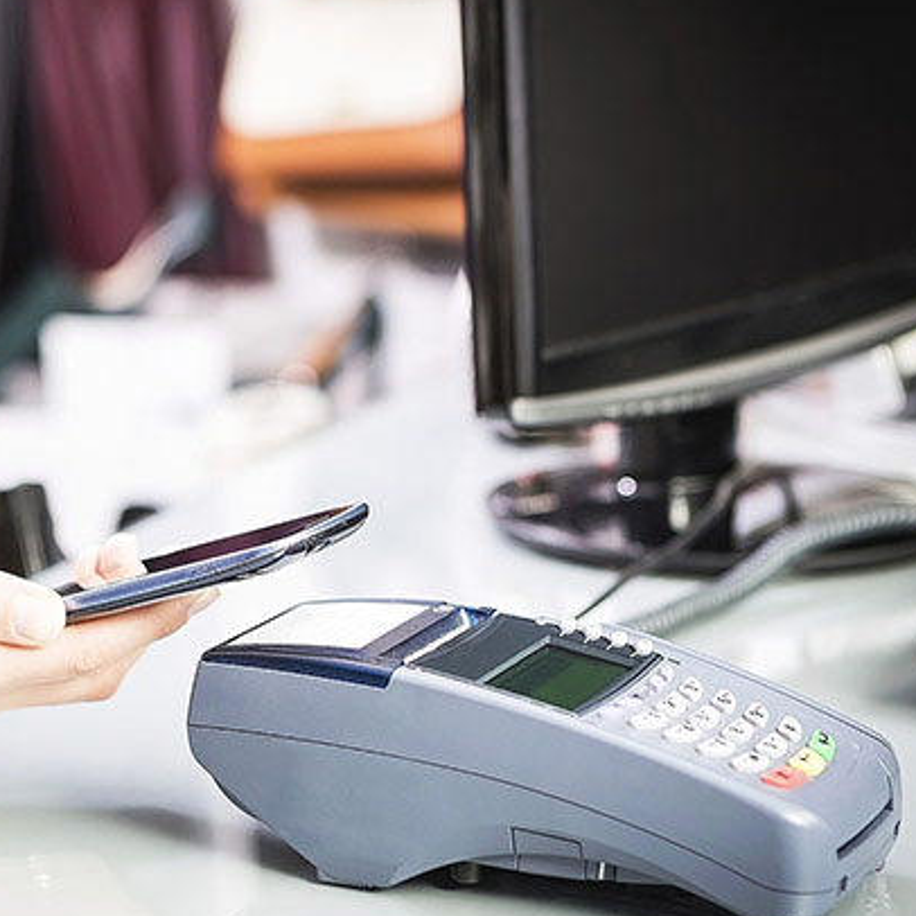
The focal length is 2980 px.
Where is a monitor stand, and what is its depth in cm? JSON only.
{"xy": [680, 490], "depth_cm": 150.5}
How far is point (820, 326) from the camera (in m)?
1.57
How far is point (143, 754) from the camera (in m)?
1.17
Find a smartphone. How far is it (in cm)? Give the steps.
Location: (215, 562)
Edges: (64, 610), (368, 513)
Span in the image = √((368 - 64)² + (610 - 513)²) = 319 px
Physical span ≈ 10.8 cm
Depth = focal length × physical span / span in the image = 2980 × 10.8 / 319 = 100.9 cm
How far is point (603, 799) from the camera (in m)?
0.98
